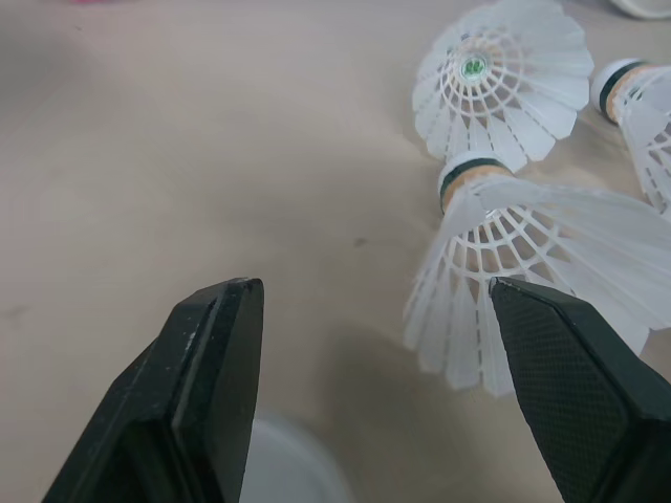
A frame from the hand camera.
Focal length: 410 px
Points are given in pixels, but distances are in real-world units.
Question: Estimate the distance that separates the spot at x=586, y=162 and the spot at x=631, y=283. Roughly is fine.
Answer: 10cm

Question: Depth of the spot at x=642, y=183 from the viewer? Roughly is fine.
Answer: 18cm

Question: quick q: the spot at x=586, y=162 farther from cam than the spot at x=631, y=283? Reply YES or NO.
Answer: YES

Question: Say the depth of the spot at x=398, y=421. Roughly is fine.
Answer: 11cm

Question: Next: the spot at x=401, y=243 or the spot at x=370, y=313, which is closer to the camera?
Answer: the spot at x=370, y=313

